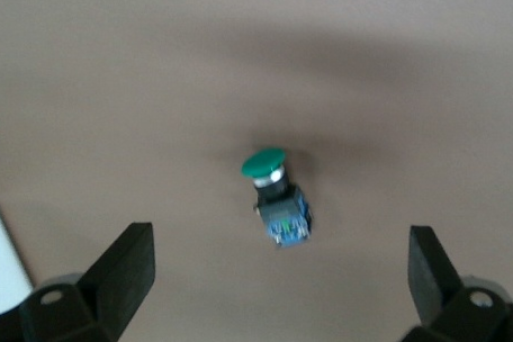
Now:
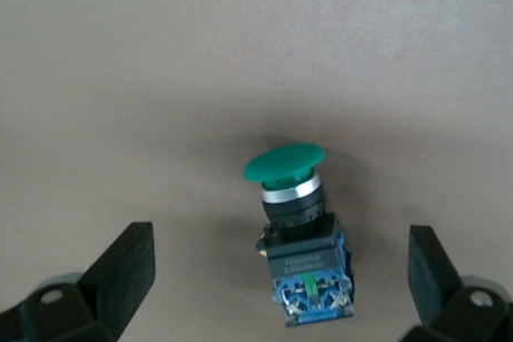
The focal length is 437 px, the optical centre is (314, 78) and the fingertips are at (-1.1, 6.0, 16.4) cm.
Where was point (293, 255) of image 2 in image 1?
[273, 212]
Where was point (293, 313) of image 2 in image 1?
[278, 242]
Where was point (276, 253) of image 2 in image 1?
[264, 211]
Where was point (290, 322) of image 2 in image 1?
[277, 247]
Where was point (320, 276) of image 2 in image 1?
[289, 221]
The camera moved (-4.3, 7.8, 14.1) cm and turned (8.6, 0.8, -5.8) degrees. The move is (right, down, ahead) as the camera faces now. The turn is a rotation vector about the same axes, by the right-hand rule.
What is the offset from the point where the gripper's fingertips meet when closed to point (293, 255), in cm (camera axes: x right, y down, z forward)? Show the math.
Match in image 1: (273, 212)
Lens distortion: small
With the camera's turn undone = (273, 212) rotated by (-8.6, -0.8, 5.8) degrees = (247, 282)
Parallax in x = 247 - 293 = -46 px
Pixels from centre = 247 - 314 = -67 px
Depth = (focal length * move right - pixels from centre * move ahead) / parallax = (437 * (-4.3) - (-67) * 14.1) / (-46) = (-1879.1 - (-944.7)) / (-46) = -934.4 / (-46) = 20.3 cm
Right of the camera = (x - centre x) * depth / focal length = (293 - 314) * 20.3 / 437 = -1.0 cm
Down from the camera = (y - centre y) * depth / focal length = (255 - 78) * 20.3 / 437 = 8.2 cm
Offset = (right, down, depth) - fingertips = (-1.0, 8.2, 20.3) - (-1.1, 6.0, 16.4) = (0.1, 2.2, 3.9) cm
Is that point where the fingertips would close? no
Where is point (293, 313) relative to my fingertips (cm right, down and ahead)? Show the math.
Match in image 1: (278, 242)
Lens distortion: small
With the camera's turn undone = (278, 242) rotated by (-8.6, -0.8, 5.8) degrees = (248, 317)
Parallax in x = 248 - 293 = -45 px
Pixels from centre = 248 - 314 = -66 px
Depth = (focal length * move right - pixels from centre * move ahead) / parallax = (437 * (-4.3) - (-66) * 14.1) / (-45) = (-1879.1 - (-930.6)) / (-45) = -948.5 / (-45) = 21.1 cm
Right of the camera: about -1.0 cm
Down from the camera: about 11.5 cm
Offset = (right, down, depth) - fingertips = (-1.0, 11.5, 21.1) - (-1.1, 6.0, 16.4) = (0.1, 5.5, 4.7) cm
Is that point where the fingertips would close? no
